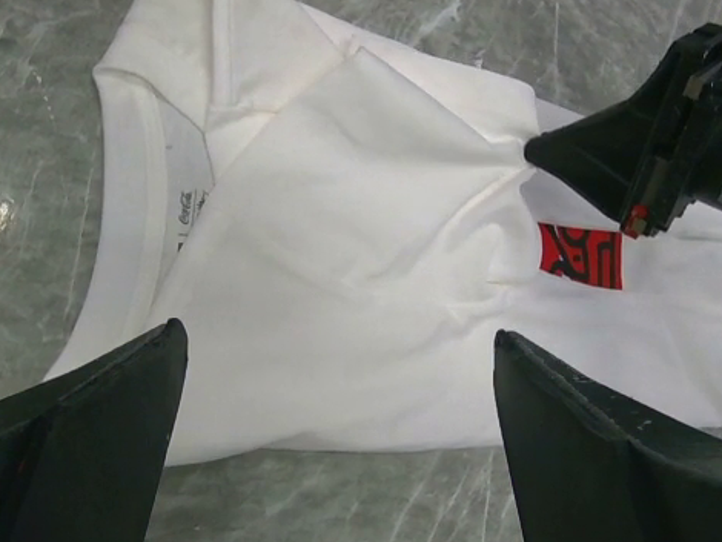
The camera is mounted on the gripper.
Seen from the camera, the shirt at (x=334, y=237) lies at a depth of 35.5 cm.
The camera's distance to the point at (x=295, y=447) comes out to 31.9 cm.
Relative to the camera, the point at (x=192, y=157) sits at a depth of 30.9 cm.
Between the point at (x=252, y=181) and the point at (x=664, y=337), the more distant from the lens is the point at (x=664, y=337).
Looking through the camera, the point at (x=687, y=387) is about 56.6 cm away.
